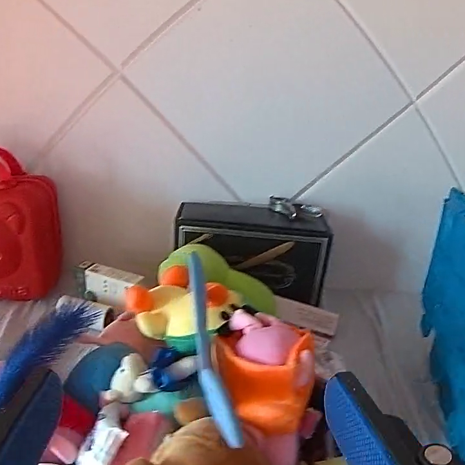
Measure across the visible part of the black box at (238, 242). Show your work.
Real size ≈ 27.6 cm
Endpoints: (174, 229), (327, 262)
Size in pixels = √((327 − 174)² + (262 − 229)²) = 157 px
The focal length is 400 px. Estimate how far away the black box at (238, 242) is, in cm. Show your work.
Distance = focal length × real size ÷ size in pixels = 400 × 27.6 ÷ 157 = 70.3 cm
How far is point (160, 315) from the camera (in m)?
0.484
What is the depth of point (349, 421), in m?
0.096
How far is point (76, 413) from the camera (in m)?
0.418
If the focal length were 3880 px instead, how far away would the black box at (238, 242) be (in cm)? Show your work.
Distance = focal length × real size ÷ size in pixels = 3880 × 27.6 ÷ 157 = 682.1 cm
